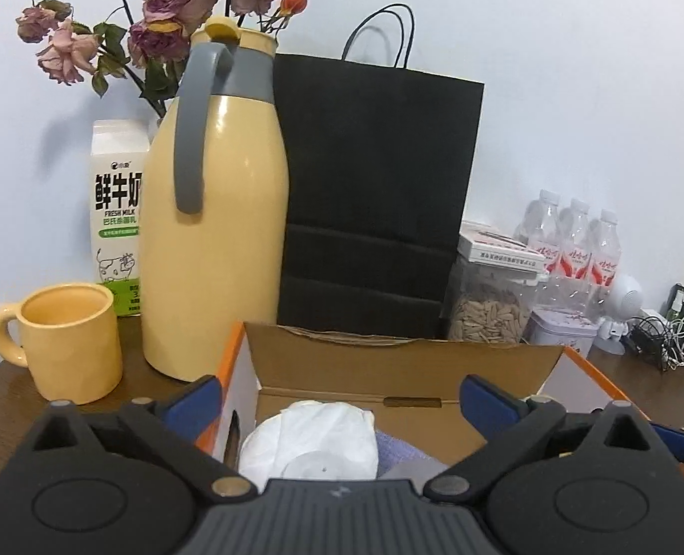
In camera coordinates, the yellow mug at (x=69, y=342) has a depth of 22.8 cm.
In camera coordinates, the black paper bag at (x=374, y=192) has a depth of 40.8 cm.
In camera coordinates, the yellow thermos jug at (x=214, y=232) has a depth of 27.4 cm.
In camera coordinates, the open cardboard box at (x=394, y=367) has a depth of 32.1 cm.
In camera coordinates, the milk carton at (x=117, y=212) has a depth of 35.5 cm.
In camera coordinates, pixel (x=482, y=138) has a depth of 48.9 cm.
